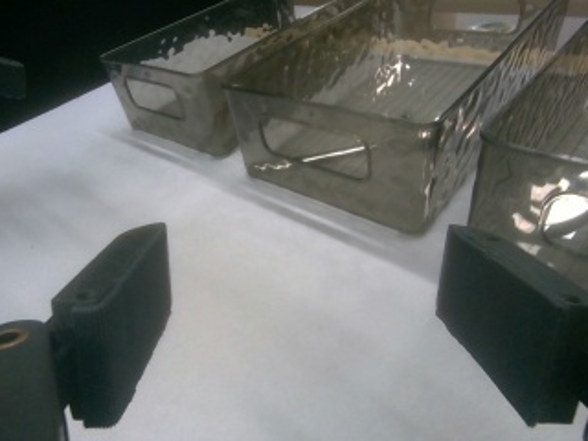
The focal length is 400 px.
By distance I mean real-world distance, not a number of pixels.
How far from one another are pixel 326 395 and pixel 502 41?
37.2cm

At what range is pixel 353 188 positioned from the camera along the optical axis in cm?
25.1

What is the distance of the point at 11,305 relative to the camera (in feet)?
0.81

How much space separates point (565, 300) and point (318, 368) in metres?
0.14

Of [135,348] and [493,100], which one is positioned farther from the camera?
[493,100]

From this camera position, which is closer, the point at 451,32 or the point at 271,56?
the point at 271,56

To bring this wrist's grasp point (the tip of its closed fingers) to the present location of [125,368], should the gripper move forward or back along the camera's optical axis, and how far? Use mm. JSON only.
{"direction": "back", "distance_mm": 43}

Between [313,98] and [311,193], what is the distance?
0.12 meters

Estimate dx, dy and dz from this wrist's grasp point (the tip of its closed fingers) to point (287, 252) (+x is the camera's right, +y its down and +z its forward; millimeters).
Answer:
(-6, 14, 140)

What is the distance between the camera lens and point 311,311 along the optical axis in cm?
21.8

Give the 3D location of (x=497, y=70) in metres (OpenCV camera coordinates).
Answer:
(0.118, -0.087, 0.239)

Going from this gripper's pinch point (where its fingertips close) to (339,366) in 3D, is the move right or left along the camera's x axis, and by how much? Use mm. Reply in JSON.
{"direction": "right", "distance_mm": 20}

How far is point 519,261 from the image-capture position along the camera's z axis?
82 mm

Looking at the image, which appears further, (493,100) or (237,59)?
(237,59)

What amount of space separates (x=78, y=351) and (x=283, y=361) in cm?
14.7

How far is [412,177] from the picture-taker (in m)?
0.22

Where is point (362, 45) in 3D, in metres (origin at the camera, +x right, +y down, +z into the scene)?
(0.068, -0.173, 0.398)

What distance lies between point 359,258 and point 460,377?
84 millimetres

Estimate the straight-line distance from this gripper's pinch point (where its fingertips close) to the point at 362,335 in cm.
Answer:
10.8

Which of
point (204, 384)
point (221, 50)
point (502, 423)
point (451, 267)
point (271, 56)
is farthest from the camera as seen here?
point (221, 50)

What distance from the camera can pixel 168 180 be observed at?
334 millimetres

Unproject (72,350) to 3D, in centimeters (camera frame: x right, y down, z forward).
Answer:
(-3.6, 2.1, 6.2)

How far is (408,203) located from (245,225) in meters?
0.11

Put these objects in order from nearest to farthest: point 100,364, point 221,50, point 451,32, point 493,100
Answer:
point 100,364
point 493,100
point 451,32
point 221,50

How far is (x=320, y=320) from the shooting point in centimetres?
21.2

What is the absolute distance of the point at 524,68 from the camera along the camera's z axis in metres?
0.29

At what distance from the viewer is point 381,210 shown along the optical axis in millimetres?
247
